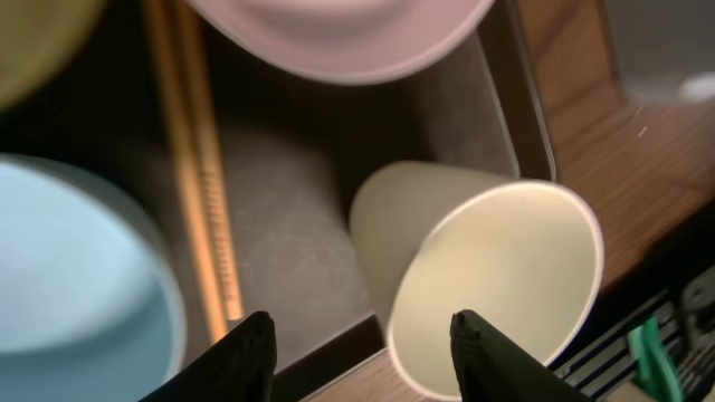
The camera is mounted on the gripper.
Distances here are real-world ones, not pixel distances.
The direct distance between the spot at pixel (592, 80) and the spot at pixel (30, 315) works out to 296 mm.
Comparing the spot at pixel (587, 212) and the spot at pixel (30, 315), the smaller distance from the camera belongs to the spot at pixel (587, 212).
In camera coordinates, the spot at pixel (592, 80) has a depth of 203 mm.
